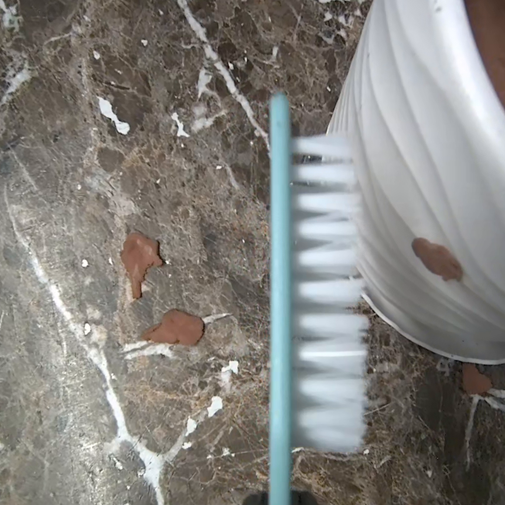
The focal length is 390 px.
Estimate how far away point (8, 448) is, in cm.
24.3
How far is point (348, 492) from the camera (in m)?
0.255
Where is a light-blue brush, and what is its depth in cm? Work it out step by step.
Pixel: (308, 191)
Endpoints: (271, 335), (364, 336)
Apparent size = sqrt((364 - 271)**2 + (336 - 335)**2) = 93 px
Physical size ~ 2.0 cm
Depth = focal length * physical size / apparent size = 390 * 2.0 / 93 = 8.4 cm
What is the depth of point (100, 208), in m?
0.265
